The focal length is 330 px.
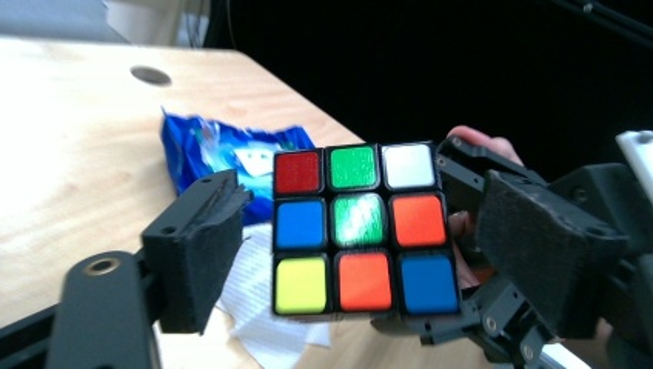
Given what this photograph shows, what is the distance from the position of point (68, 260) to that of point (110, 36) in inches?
81.89

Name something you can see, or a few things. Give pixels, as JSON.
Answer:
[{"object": "white crumpled sheet", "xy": [265, 323]}]

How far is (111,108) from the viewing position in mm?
352

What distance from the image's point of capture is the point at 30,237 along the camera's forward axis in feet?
0.702

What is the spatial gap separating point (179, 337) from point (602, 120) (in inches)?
40.15

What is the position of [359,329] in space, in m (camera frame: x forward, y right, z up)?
(0.272, 0.029, -0.120)

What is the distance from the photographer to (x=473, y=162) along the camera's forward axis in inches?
7.28

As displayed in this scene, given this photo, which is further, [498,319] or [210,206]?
[498,319]

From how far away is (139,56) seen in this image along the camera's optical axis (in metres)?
0.470

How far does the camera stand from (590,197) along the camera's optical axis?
0.164m

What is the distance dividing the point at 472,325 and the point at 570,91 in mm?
926

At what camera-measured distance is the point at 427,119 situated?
1.067 meters

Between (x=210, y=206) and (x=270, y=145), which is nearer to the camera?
(x=210, y=206)

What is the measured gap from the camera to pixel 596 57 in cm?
78.2

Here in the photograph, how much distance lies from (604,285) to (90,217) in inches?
11.38

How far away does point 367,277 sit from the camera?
110 millimetres

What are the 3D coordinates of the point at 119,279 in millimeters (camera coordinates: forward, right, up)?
(63, -39, -18)

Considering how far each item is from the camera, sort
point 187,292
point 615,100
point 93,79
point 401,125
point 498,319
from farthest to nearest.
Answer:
point 401,125
point 615,100
point 93,79
point 498,319
point 187,292
